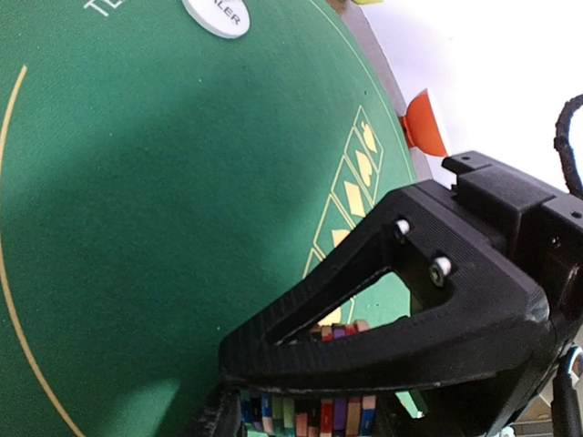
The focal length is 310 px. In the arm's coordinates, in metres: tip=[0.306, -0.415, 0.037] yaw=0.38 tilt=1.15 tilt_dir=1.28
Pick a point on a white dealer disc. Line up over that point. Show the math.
White dealer disc: at (216, 15)
Going straight down, the gripper lands at: (303, 383)
Offset right in the image ≈ -0.048 m
Offset up in the image ≈ 0.160 m
Image right, in the arm's axes = (cos(yaw), sin(yaw)) = (cos(0.38), sin(0.38)) = (0.929, 0.371)
Image up, in the arm's axes = (-sin(yaw), cos(yaw)) = (-0.371, 0.929)
Move = offset right × image right + offset up × image up = -0.048 × (0.929, 0.371) + 0.160 × (-0.371, 0.929) = (-0.104, 0.131) m
Goal = tip + move = (0.306, -0.415) + (-0.104, 0.131) = (0.202, -0.284) m
Distance to move = √((-0.104)² + 0.131²) = 0.167 m
Lined up already (within 0.02 m)? 0.167 ≥ 0.02, so no
